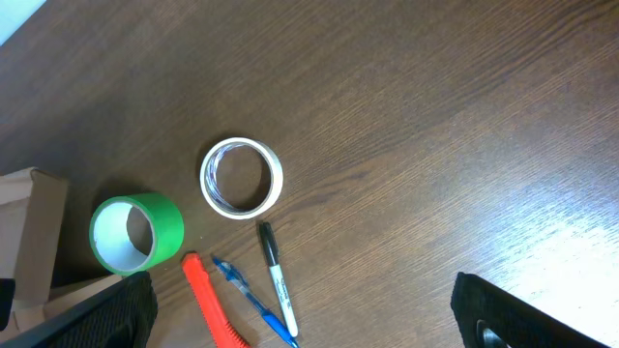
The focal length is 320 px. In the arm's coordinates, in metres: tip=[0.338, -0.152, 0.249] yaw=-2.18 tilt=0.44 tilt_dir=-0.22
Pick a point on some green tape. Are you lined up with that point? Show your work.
Green tape: pixel (121, 257)
Where the gripper would land: (348, 199)
Gap right in the picture ≈ -0.266 m
Gap up in the picture ≈ -0.075 m
Picture right, in the arm's axes = (cos(yaw), sin(yaw)) = (cos(-2.18), sin(-2.18)) = (-0.572, -0.820)
Picture up, in the arm's axes = (-sin(yaw), cos(yaw)) = (0.820, -0.572)
Move = gap right × picture right + gap up × picture up = -0.266 × (-0.572, -0.820) + (-0.075) × (0.820, -0.572) = (0.091, 0.261) m
New position = tip + move = (0.338, -0.152) + (0.091, 0.261) = (0.429, 0.109) m
Distance to move = √(0.091² + 0.261²) = 0.276 m
Lined up (within 0.02 m)? 0.276 ≥ 0.02, so no
